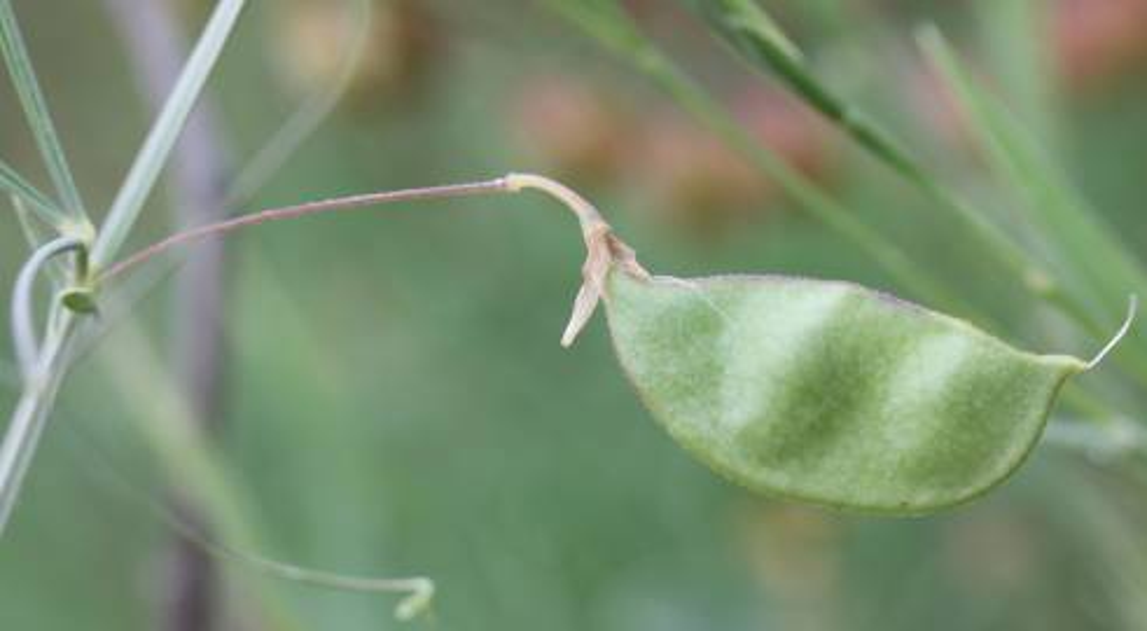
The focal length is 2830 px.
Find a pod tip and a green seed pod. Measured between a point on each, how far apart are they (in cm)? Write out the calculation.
Pod tip: pixel (1120, 333), depth ≈ 14.2 cm
Green seed pod: pixel (816, 382), depth ≈ 14.1 cm
Gap in the image plane ≈ 1.5 cm
Depth gap = 14.2 - 14.1 = 0.1 cm
Distance = sqrt(gap in the image plane^2 + depth gap^2) = sqrt(1.5^2 + 0.1^2) = 1.5 cm
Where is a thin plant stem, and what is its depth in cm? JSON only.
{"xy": [300, 211], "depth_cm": 14.3}
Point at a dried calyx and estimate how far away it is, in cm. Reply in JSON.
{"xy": [596, 248], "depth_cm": 14.3}
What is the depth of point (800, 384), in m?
0.141
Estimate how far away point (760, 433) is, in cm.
14.0
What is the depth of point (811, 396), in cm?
14.1
